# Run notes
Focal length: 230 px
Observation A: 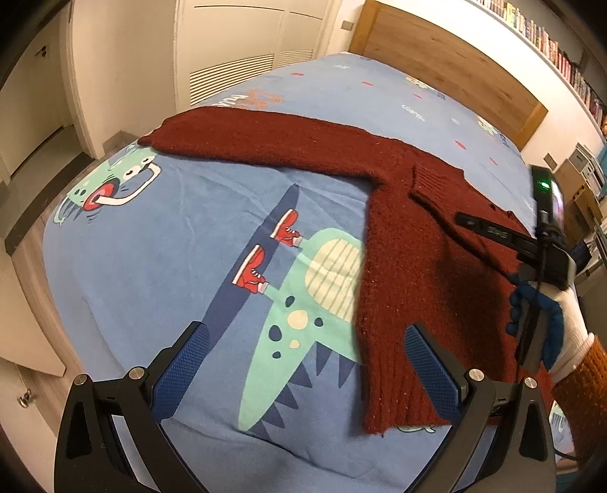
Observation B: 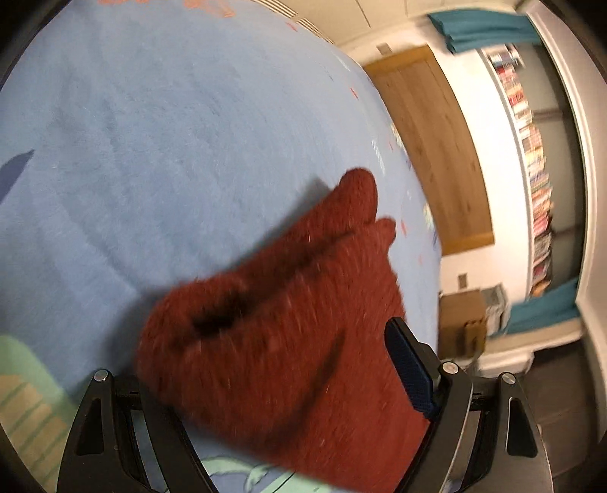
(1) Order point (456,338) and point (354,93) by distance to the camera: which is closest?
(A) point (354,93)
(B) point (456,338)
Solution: (A) point (354,93)
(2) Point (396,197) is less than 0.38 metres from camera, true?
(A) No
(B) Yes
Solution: (A) No
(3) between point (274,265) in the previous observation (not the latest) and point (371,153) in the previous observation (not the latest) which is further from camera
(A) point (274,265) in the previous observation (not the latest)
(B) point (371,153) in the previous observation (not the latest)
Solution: (B) point (371,153) in the previous observation (not the latest)
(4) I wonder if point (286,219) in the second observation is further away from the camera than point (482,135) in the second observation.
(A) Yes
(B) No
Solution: (B) No
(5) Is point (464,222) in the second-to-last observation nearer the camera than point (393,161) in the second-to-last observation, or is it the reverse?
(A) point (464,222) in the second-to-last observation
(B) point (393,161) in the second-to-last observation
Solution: (A) point (464,222) in the second-to-last observation
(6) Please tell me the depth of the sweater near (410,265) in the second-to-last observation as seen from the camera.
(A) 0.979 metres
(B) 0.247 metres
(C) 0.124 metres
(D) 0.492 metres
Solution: (B) 0.247 metres
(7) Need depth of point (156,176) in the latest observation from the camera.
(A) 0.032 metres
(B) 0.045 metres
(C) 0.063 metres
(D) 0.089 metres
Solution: (D) 0.089 metres
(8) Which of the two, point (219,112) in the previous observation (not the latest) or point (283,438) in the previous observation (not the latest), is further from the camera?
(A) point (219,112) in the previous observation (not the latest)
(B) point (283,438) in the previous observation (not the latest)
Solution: (A) point (219,112) in the previous observation (not the latest)
